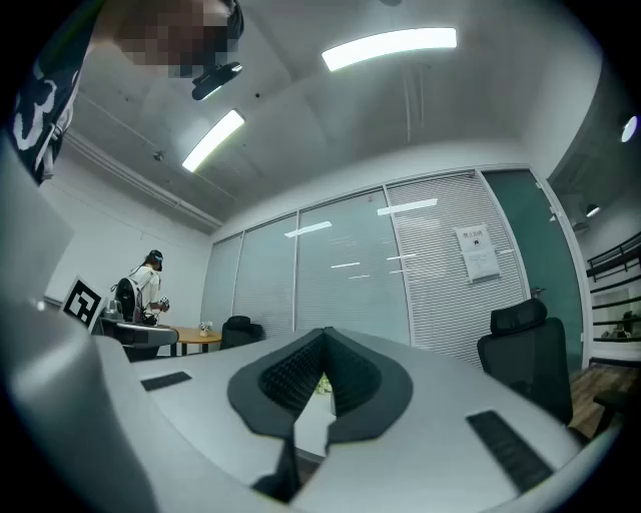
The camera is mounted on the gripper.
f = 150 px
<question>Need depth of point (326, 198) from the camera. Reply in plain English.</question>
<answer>Point (326, 198) is at a depth of 1.77 m.</answer>
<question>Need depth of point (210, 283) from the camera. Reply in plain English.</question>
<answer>Point (210, 283) is at a depth of 2.40 m.</answer>
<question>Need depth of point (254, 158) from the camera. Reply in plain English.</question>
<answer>Point (254, 158) is at a depth of 2.34 m.</answer>
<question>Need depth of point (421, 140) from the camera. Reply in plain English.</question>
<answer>Point (421, 140) is at a depth of 1.49 m.</answer>
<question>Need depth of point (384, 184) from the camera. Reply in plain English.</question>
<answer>Point (384, 184) is at a depth of 1.50 m.</answer>
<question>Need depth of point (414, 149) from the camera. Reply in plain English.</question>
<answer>Point (414, 149) is at a depth of 1.50 m.</answer>
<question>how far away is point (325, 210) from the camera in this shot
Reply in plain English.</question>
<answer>From the lens, point (325, 210) is about 1.76 m away.</answer>
